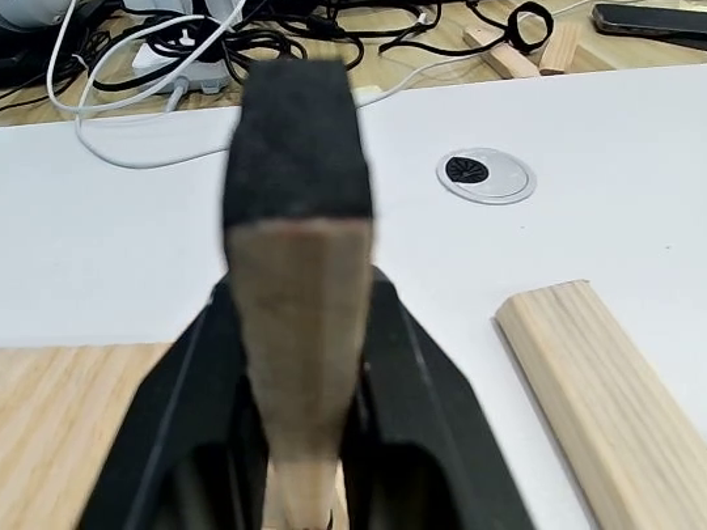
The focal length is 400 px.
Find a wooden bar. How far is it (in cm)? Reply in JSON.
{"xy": [301, 257], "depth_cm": 4.2}
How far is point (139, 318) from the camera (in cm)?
19.3
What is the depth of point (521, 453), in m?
0.14
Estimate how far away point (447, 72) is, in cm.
37.4
